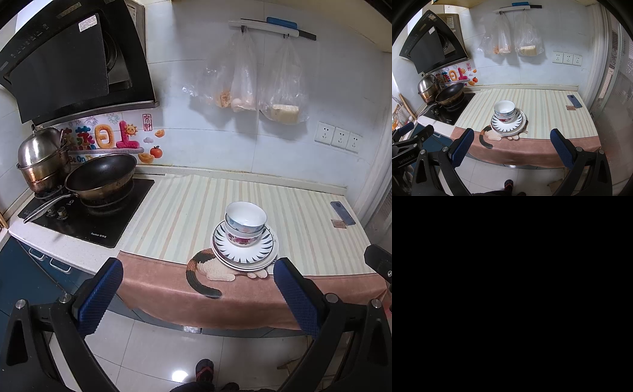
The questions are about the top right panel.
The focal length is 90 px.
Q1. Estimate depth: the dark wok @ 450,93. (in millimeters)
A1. About 790 millimeters.

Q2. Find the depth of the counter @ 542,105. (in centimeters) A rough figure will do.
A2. About 65 centimeters.

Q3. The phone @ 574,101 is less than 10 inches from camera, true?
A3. No.

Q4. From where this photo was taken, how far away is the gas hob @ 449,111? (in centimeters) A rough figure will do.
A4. About 71 centimeters.

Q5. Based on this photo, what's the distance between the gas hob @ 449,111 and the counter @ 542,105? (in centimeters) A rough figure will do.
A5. About 80 centimeters.

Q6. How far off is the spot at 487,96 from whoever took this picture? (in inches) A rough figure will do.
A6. About 32 inches.

